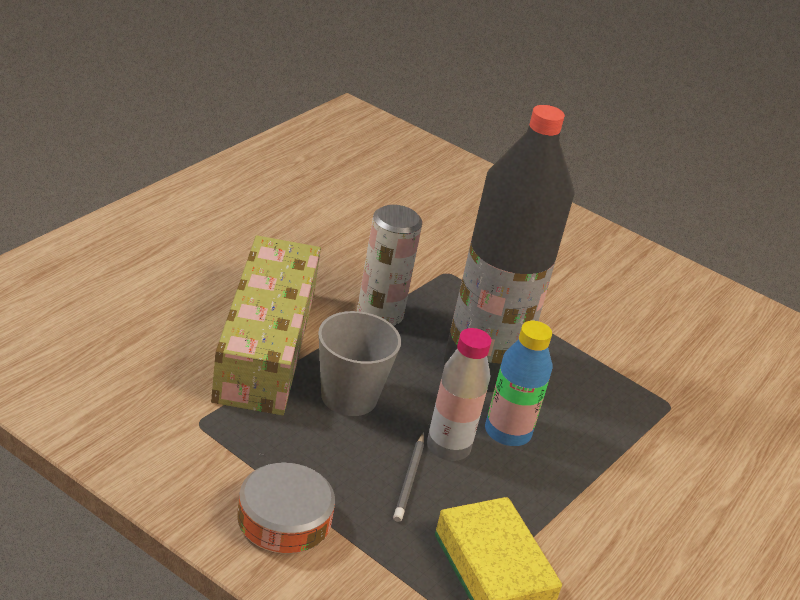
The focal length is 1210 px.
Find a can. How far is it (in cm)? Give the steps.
Pixel: (390, 262)
Edge pixels: (366, 259), (412, 268)
Size in pixels = sqrt((412 - 366)^2 + (268 - 259)^2) = 47 px
True size: about 5.0 cm
Depth = focal length * true size / size in pixels = 1210 * 5.0 / 47 = 128.7 cm
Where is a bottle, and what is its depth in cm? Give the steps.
Pixel: (515, 239)
Edge pixels: (472, 235), (555, 258)
Size in pixels = sqrt((555 - 472)^2 + (258 - 235)^2) = 86 px
True size: about 8.5 cm
Depth = focal length * true size / size in pixels = 1210 * 8.5 / 86 = 119.6 cm
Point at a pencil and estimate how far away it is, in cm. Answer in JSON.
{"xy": [409, 479], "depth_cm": 115.4}
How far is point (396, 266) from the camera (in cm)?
129.6
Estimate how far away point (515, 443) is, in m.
1.225
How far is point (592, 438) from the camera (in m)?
1.256
